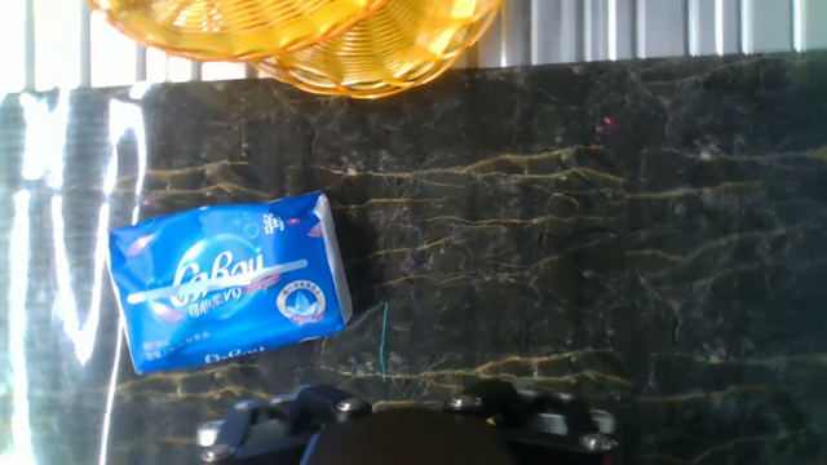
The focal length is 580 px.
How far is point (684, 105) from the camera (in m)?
0.431
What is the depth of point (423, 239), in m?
0.427
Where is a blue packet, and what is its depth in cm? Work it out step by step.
Pixel: (228, 273)
Edge pixels: (119, 304), (339, 255)
Span in pixels = sqrt((339 - 119)^2 + (304 - 255)^2) = 225 px
Actual span: about 14.3 cm
Distance from the camera = focal length * actual span / span in pixels = 580 * 14.3 / 225 = 36.9 cm
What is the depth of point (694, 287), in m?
0.429
